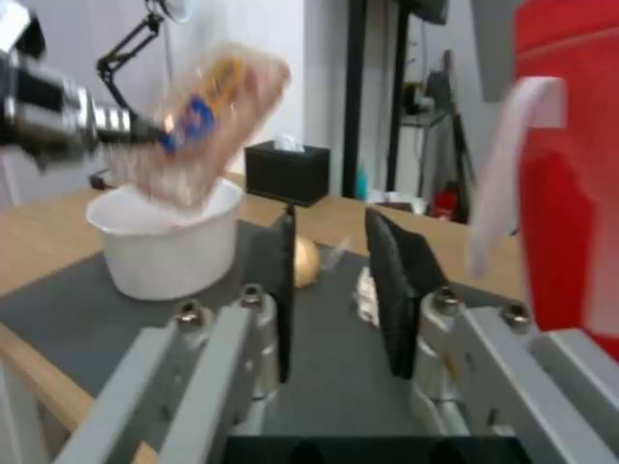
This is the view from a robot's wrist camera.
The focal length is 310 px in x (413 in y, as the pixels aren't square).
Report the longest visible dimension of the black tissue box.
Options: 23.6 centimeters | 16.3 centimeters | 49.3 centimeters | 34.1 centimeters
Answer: 23.6 centimeters
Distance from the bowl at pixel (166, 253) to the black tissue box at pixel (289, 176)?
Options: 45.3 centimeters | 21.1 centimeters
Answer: 45.3 centimeters
